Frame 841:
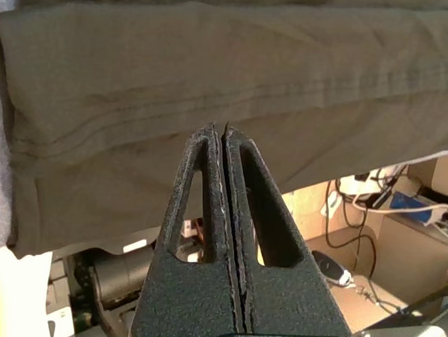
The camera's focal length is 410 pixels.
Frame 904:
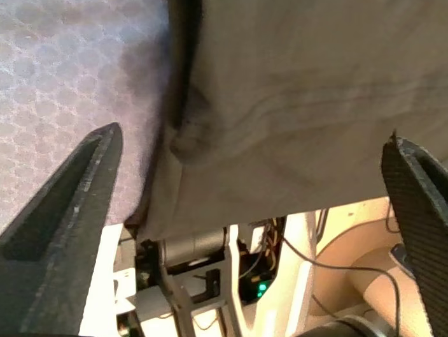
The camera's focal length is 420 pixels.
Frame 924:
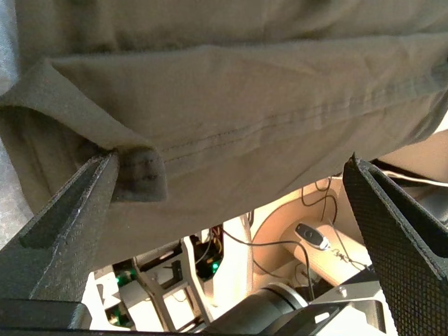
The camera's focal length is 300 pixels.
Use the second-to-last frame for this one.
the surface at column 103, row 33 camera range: 13.4 cm
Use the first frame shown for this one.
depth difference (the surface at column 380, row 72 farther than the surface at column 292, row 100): 5.0 cm
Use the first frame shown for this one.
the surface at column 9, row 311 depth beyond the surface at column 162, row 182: 29.7 cm
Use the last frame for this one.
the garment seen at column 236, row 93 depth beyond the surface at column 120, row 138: 5.4 cm
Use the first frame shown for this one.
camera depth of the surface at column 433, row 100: 38.7 cm
